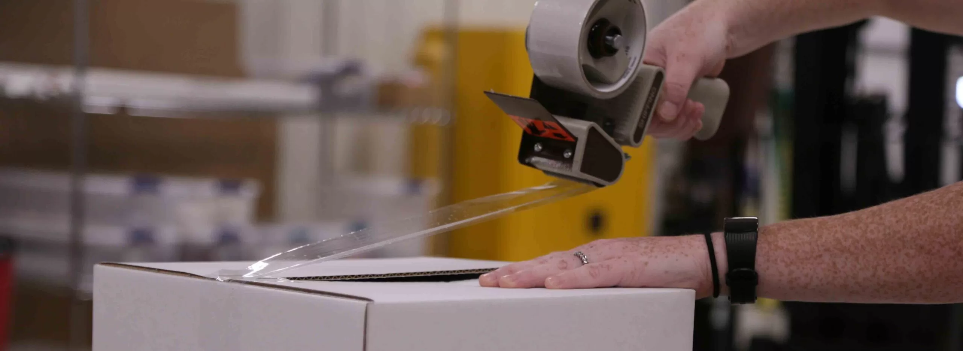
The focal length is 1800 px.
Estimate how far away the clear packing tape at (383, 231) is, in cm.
141.9
